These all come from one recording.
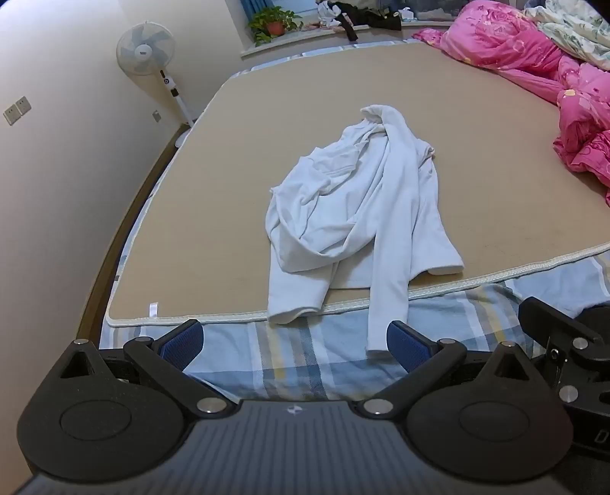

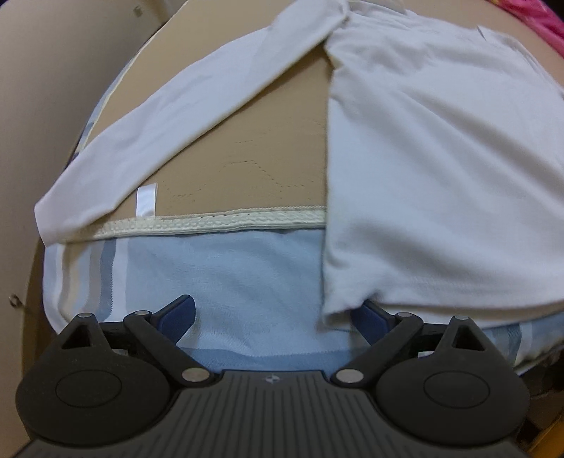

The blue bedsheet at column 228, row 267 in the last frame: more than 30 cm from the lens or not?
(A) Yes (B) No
B
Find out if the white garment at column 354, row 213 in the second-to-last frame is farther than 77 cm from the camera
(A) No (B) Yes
A
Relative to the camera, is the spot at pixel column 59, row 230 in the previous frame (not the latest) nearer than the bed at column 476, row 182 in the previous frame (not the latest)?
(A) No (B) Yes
A
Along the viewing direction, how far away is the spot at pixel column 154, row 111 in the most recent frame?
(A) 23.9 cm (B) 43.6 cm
A
